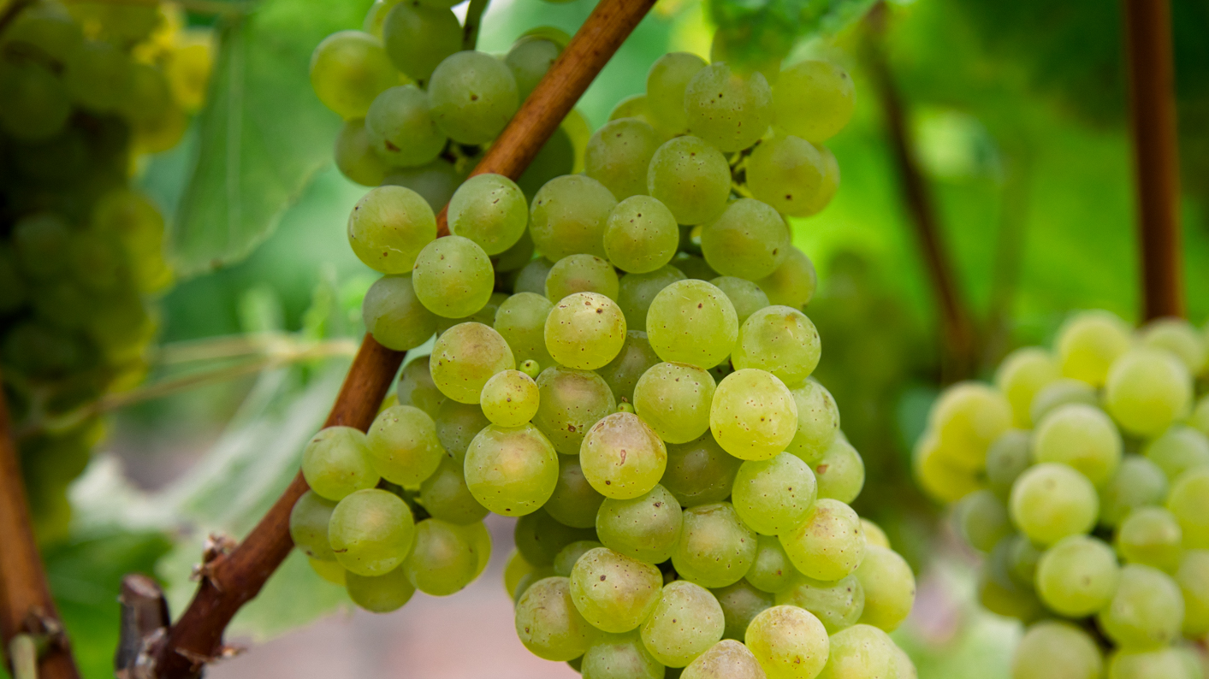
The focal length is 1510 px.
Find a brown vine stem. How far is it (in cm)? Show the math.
Pixel: (922, 208)
Endpoints: (871, 8), (968, 374)
Size in pixels = √((968 − 871)² + (374 − 8)²) = 379 px
True size ≈ 9.4 cm
Depth = focal length × true size ÷ size in pixels = 1510 × 9.4 ÷ 379 = 37.5 cm
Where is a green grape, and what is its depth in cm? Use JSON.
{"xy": [1057, 668], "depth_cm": 22.9}
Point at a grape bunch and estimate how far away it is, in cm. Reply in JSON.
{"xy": [1135, 489], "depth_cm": 23.5}
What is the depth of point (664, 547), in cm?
17.5
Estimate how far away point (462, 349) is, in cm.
17.3
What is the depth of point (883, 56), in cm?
37.7
